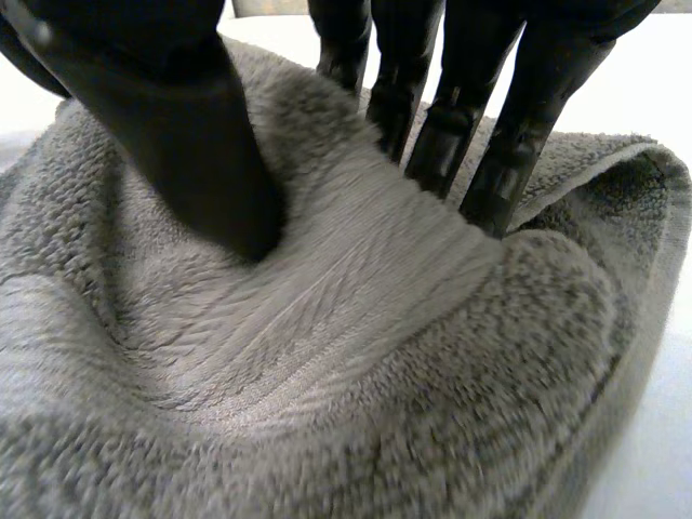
| distance from camera to the spot at pixel 247,25 | 0.78 metres |
